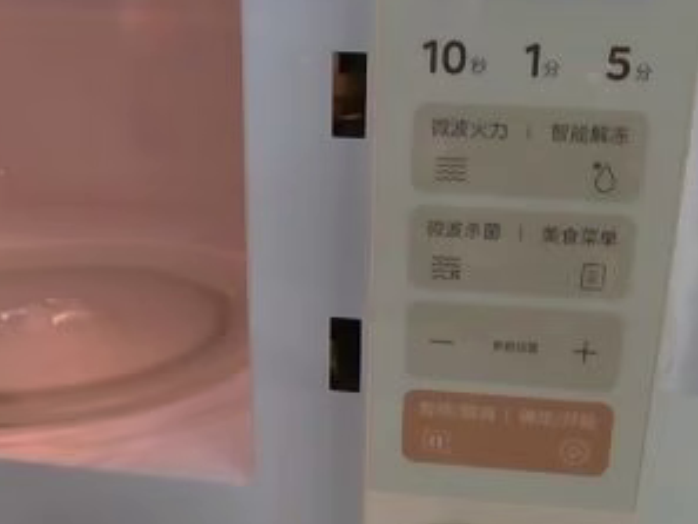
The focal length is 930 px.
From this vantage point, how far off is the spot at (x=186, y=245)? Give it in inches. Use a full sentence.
The depth of the spot at (x=186, y=245) is 22.9 in.
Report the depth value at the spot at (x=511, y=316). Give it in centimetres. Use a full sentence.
The camera is separated from the spot at (x=511, y=316) by 25.0 cm.
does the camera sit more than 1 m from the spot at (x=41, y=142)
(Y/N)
N
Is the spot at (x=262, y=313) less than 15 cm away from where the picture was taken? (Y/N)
N
